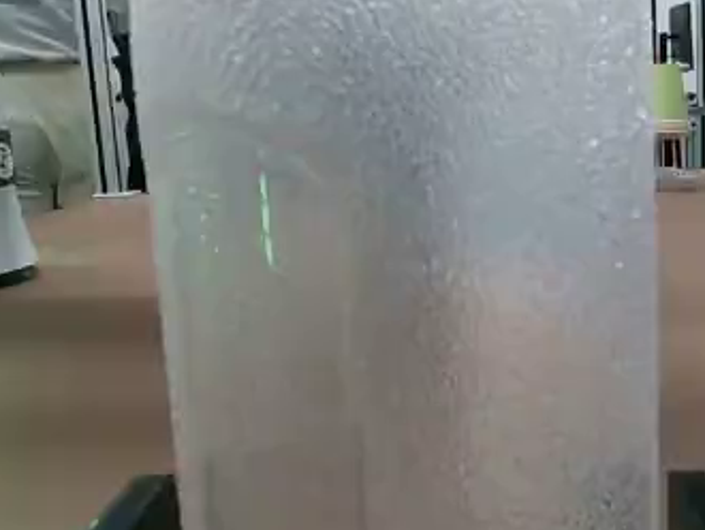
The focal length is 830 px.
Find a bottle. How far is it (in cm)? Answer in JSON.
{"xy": [392, 3], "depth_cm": 11.3}
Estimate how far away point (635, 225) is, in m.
0.139
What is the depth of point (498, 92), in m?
0.118
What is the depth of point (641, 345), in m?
0.142
